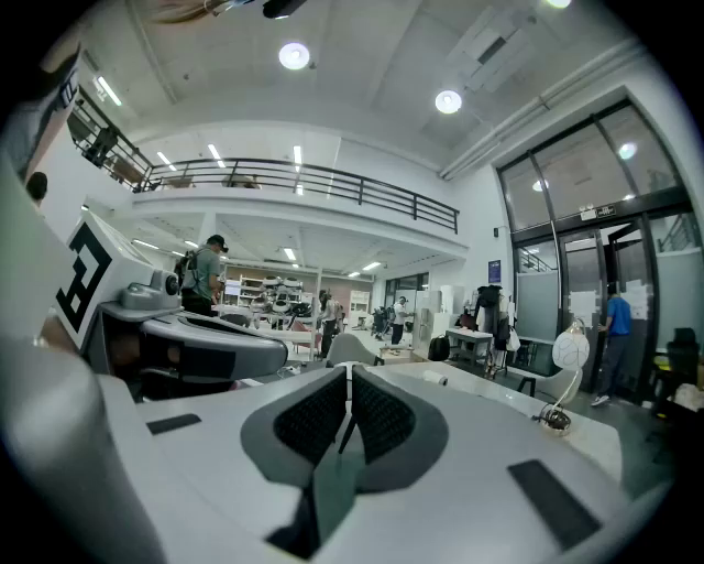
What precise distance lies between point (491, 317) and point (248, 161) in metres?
5.307

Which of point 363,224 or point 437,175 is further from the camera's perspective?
point 437,175

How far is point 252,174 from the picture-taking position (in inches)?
99.66

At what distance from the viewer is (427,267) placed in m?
4.653

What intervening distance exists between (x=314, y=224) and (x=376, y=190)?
5.088ft

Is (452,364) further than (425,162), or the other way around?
(425,162)

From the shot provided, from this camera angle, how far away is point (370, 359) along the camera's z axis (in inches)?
56.67

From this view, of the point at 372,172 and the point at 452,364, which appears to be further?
the point at 372,172

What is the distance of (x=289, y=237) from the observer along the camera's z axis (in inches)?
150.09

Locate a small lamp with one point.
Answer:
(569,358)

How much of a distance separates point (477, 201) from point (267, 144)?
502.8cm

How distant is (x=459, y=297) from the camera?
336.6 centimetres

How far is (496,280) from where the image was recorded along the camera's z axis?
8.553 ft

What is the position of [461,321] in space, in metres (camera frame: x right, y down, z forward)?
(2.219, 0.703, 2.951)

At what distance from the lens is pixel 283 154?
122.94 inches

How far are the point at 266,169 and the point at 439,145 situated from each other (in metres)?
4.260

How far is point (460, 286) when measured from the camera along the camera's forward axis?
3373 mm

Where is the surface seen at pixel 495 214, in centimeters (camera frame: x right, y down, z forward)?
(298.0, -148.4, 263.0)
